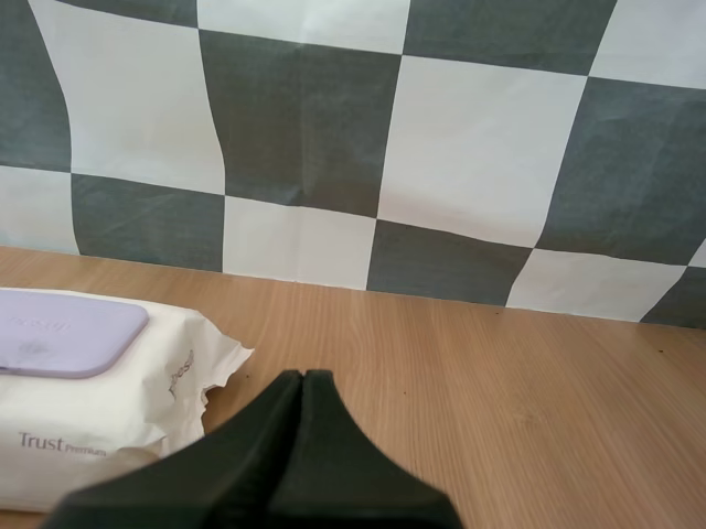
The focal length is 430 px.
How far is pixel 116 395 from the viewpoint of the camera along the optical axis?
0.211 metres

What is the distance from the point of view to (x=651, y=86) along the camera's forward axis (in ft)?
1.164

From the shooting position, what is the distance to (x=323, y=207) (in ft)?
1.425

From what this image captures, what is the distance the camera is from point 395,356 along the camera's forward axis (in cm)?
38.0

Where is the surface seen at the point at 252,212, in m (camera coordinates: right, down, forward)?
(-0.107, -0.059, 0.441)

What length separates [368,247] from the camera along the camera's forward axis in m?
0.454

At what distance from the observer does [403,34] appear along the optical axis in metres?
0.329

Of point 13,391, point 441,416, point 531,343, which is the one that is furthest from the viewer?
point 531,343

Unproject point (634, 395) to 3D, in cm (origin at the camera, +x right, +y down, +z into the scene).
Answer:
(24.8, 11.2, 37.6)

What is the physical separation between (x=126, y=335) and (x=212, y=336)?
61mm

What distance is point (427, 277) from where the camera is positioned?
46.8cm

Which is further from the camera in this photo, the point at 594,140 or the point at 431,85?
the point at 594,140

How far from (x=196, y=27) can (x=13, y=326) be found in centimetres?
25.2

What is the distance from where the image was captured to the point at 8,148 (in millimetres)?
413

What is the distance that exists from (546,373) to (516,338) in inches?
1.99

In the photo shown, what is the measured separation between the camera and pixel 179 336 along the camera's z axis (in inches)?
10.57

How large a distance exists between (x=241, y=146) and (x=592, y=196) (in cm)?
33.2

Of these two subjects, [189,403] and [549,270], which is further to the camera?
[549,270]

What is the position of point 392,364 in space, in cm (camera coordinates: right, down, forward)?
(3.2, 8.3, 37.0)

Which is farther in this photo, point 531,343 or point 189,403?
point 531,343

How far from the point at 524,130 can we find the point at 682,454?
0.286 meters

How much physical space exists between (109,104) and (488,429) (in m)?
0.429

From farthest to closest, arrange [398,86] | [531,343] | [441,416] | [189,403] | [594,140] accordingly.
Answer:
[531,343] → [594,140] → [398,86] → [441,416] → [189,403]
